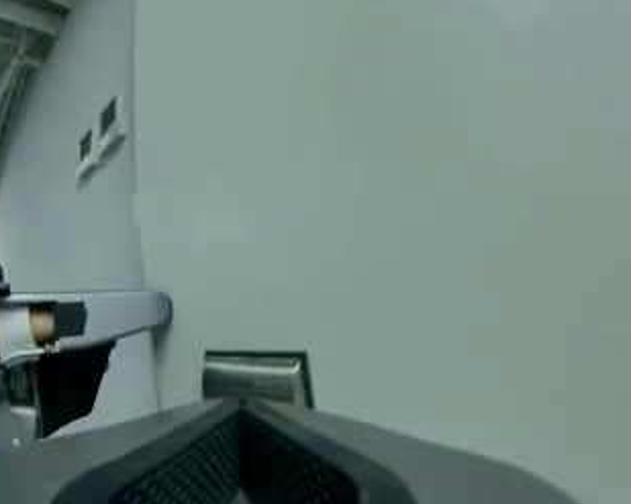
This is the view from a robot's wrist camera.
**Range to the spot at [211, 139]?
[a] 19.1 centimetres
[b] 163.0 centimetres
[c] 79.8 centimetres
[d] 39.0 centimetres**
a

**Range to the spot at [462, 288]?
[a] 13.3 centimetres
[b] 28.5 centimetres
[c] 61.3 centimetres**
a

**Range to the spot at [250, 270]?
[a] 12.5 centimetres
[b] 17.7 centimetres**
b

